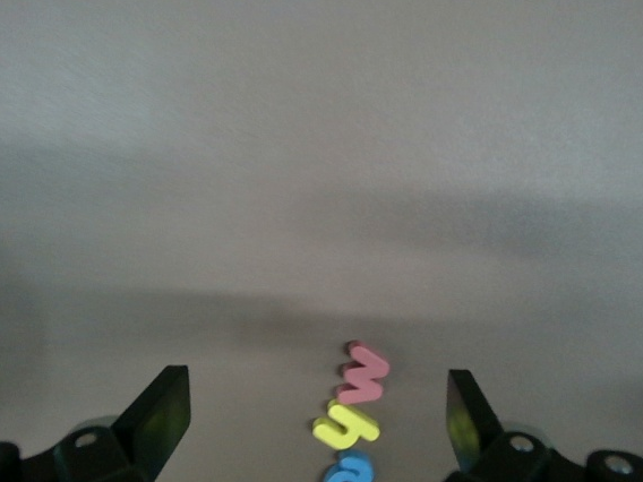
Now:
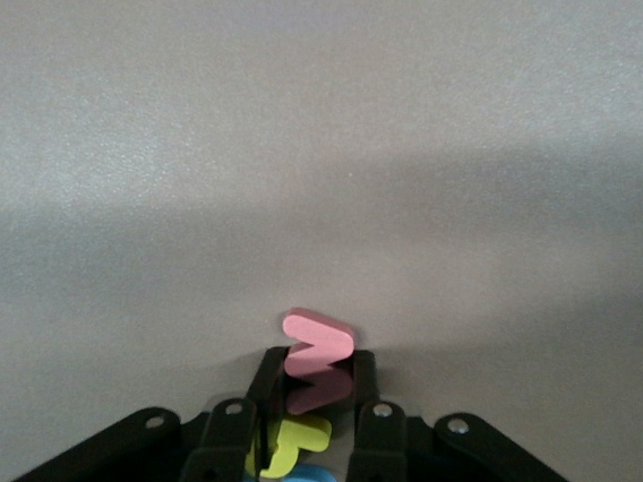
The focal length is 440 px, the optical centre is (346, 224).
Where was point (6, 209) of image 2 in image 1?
[211, 264]
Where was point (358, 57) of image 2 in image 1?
[446, 222]
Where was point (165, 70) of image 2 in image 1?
[334, 204]
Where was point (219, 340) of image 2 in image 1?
[323, 367]
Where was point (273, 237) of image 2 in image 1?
[372, 313]
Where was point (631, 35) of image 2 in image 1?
[589, 243]
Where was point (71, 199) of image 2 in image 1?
[255, 267]
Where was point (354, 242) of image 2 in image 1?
[418, 325]
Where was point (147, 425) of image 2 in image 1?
on the gripper
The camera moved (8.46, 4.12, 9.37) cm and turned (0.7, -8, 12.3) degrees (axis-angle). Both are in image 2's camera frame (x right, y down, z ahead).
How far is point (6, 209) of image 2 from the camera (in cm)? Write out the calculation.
Match in image 1: (211, 264)
Lens distortion: small
With the camera's turn undone = (211, 264) rotated by (-0.7, 8, -12.3) degrees = (287, 289)
Disparity in x = 287 − 6 = 281 px
Pixels from centre = 287 − 346 = -59 px
Depth = (focal length × move right − pixels from centre × move ahead) ÷ disparity = (440 × 8.46 − (-59) × 9.37) ÷ 281 = (3722.4 − (-552.83)) ÷ 281 = 4275.23 ÷ 281 = 15.2 cm
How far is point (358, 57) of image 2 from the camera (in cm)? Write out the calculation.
Match in image 1: (446, 222)
Lens distortion: small
With the camera's turn undone = (446, 222) rotated by (-0.7, 8, -12.3) degrees = (510, 198)
Disparity in x = 510 − 358 = 152 px
Pixels from centre = 510 − 346 = 164 px
Depth = (focal length × move right − pixels from centre × move ahead) ÷ disparity = (440 × 8.46 − 164 × 9.37) ÷ 152 = (3722.4 − 1536.68) ÷ 152 = 2185.72 ÷ 152 = 14.4 cm
